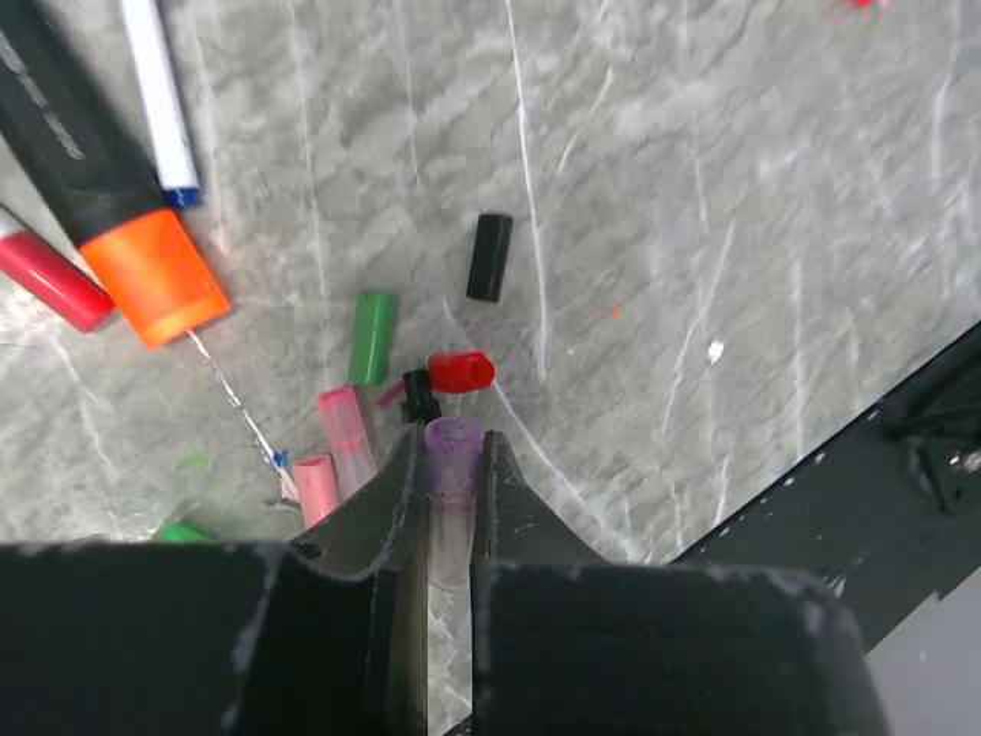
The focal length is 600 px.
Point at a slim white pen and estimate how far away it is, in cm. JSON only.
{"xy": [138, 34], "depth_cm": 16.8}
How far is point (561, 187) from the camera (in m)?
0.22
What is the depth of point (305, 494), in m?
0.20
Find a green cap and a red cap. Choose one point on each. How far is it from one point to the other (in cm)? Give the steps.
Green cap: at (376, 305), depth ~ 19.5 cm
Red cap: at (454, 371), depth ~ 19.0 cm
Offset in the image plane ~ 3.3 cm
Depth offset = 19.5 - 19.0 = 0.5 cm
Distance = sqrt(offset in the image plane**2 + depth offset**2) = sqrt(3.3**2 + 0.5**2) = 3.3 cm
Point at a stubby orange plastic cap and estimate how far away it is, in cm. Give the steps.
Location: (147, 264)
Opposite edges: (122, 225), (186, 329)
Apparent size = sqrt((186 - 122)**2 + (329 - 225)**2) = 122 px
Physical size ~ 3.3 cm
Depth = focal length * physical size / apparent size = 600 * 3.3 / 122 = 16.2 cm
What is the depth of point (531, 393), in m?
0.23
